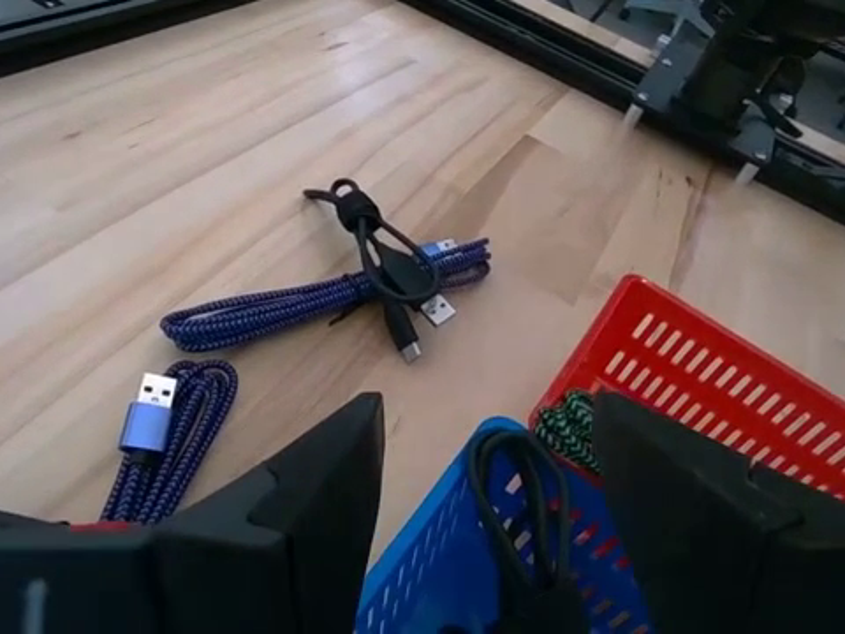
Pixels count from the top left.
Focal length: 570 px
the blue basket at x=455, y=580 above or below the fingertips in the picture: below
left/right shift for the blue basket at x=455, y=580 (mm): left: 5
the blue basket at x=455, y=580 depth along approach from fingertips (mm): 65
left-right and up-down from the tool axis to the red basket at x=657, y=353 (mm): right: 89 / down: 48
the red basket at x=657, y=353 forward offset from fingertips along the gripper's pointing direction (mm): 147
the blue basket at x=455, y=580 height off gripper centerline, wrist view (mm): down: 102
